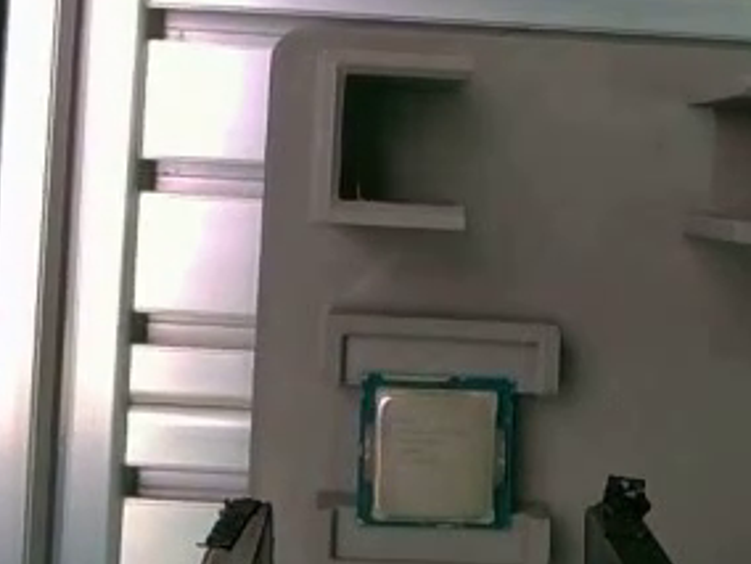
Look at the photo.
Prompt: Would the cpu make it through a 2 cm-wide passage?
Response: no

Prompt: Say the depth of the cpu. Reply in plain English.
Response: Along the camera's viewing axis, the cpu is 25.4 cm out.

